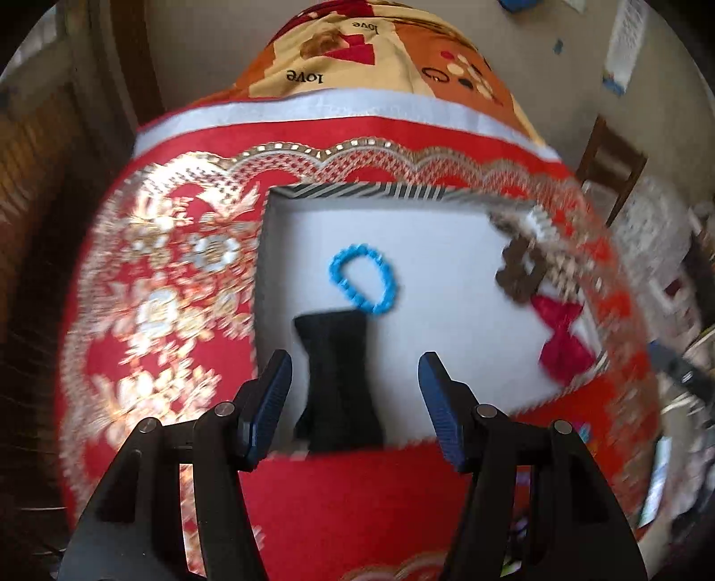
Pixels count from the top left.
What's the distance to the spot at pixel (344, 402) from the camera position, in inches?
5.9 inches

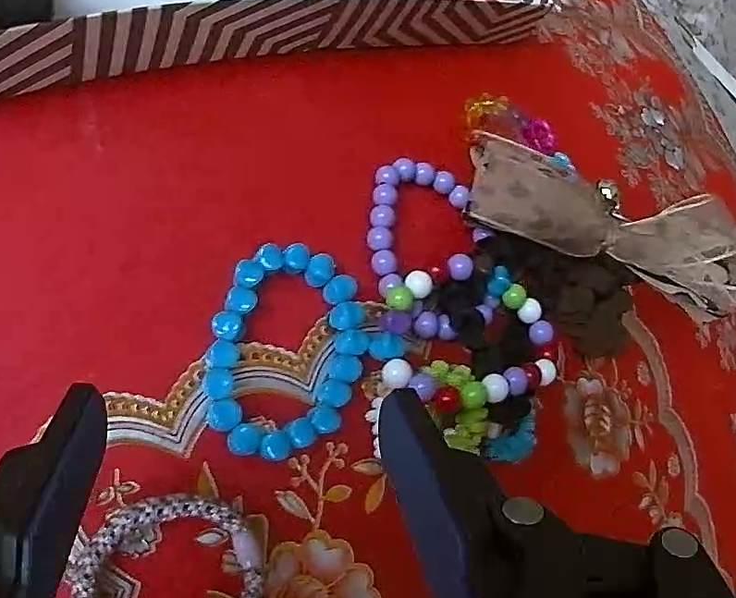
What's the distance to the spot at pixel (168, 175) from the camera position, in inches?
7.2 inches

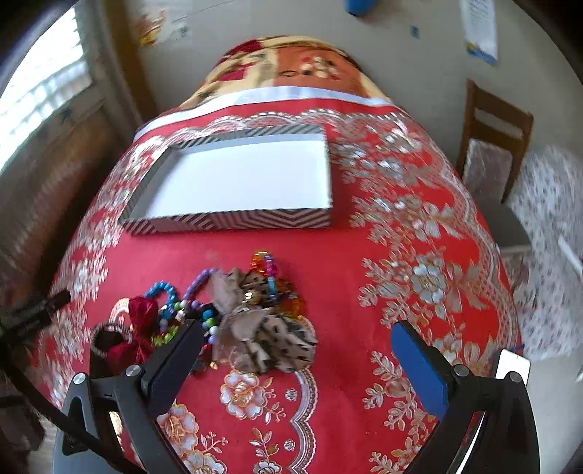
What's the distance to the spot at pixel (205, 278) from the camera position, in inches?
9.7 inches

